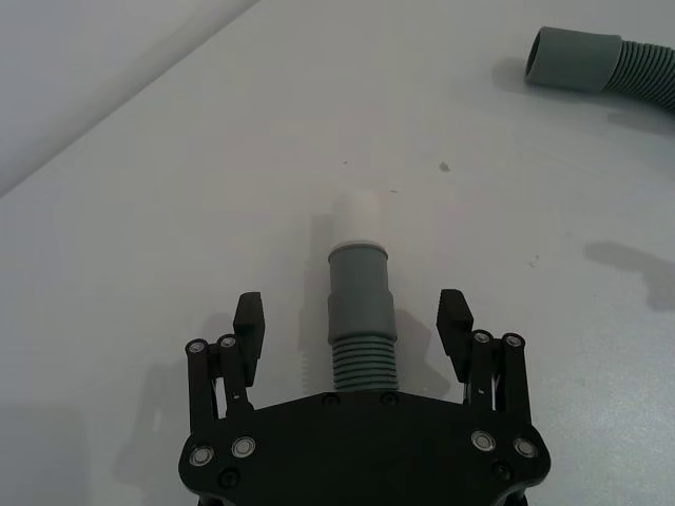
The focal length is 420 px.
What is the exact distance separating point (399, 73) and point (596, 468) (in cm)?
21.6

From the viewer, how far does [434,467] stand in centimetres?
9.3

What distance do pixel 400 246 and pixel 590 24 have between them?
0.225 m

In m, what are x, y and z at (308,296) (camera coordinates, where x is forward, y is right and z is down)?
(0.191, -0.013, 0.019)

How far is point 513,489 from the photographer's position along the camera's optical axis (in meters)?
0.094

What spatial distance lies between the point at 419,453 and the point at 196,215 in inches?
6.22

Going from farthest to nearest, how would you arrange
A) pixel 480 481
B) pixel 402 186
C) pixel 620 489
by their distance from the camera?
1. pixel 402 186
2. pixel 620 489
3. pixel 480 481

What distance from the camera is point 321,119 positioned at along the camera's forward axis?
0.771 feet

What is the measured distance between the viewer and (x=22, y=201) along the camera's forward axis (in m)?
0.219

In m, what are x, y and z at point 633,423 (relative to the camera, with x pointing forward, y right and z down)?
(0.160, 0.116, 0.066)

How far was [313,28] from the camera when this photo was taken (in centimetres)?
27.2

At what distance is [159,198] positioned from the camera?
217mm

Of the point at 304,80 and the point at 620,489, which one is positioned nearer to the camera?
the point at 620,489

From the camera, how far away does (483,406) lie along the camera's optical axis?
11.9 cm

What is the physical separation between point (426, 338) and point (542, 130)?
0.140m

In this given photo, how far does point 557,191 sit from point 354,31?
16.0 cm

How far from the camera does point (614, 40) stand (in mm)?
218

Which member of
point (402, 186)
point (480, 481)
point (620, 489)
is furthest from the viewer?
point (402, 186)

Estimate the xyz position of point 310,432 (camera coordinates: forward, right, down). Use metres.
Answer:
(0.103, -0.006, 0.044)

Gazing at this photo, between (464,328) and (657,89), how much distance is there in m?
0.194

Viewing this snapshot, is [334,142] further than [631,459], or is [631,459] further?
[334,142]

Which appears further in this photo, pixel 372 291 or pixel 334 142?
pixel 334 142

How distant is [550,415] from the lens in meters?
0.159
